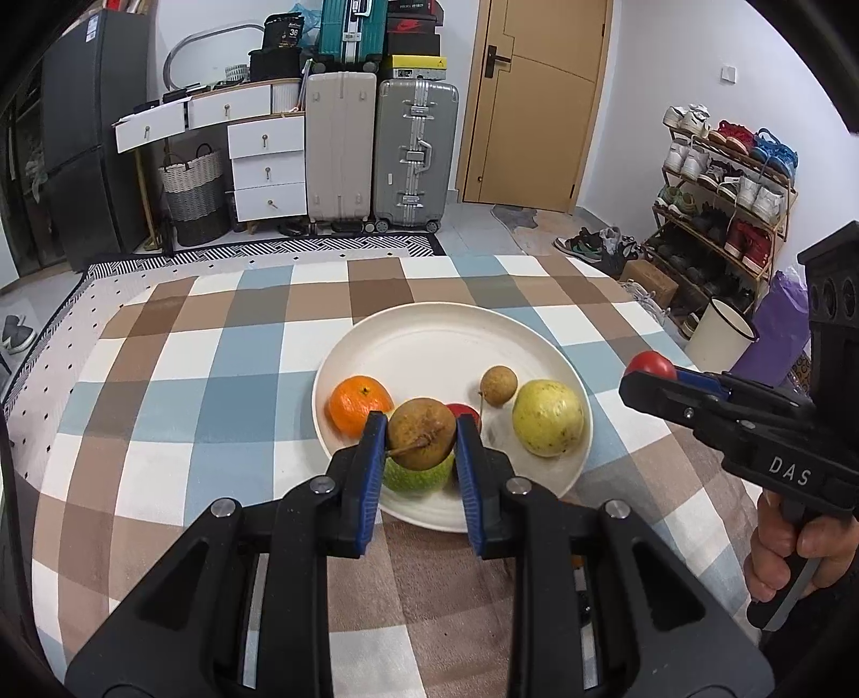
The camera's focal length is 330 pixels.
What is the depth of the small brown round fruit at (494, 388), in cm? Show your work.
Actual span ≈ 3.5 cm
Edges: (483, 398), (513, 372)
Span in the image = √((513 - 483)² + (398 - 372)²) = 40 px
Distance from the camera = focal length × actual span / span in the image = 330 × 3.5 / 40 = 28.9 cm
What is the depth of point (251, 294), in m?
0.39
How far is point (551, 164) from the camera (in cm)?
218.7
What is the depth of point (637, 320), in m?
0.44
